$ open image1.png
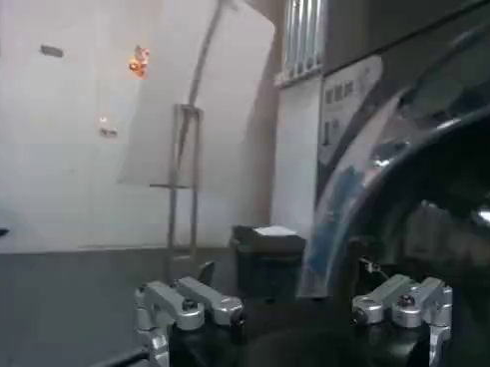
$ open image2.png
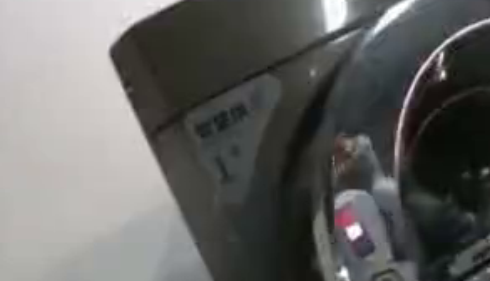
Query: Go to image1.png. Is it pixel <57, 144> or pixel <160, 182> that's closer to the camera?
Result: pixel <160, 182>
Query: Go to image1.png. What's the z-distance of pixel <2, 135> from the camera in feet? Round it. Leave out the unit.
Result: 9
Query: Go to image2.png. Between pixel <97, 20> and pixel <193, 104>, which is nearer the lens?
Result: pixel <193, 104>
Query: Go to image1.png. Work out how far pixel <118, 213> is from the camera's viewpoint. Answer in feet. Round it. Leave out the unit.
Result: 10
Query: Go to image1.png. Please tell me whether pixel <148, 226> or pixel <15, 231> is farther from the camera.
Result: pixel <148, 226>
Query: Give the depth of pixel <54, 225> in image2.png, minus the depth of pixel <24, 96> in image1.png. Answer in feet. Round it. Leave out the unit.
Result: -6
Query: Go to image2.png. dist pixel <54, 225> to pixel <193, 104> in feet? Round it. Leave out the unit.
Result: 2
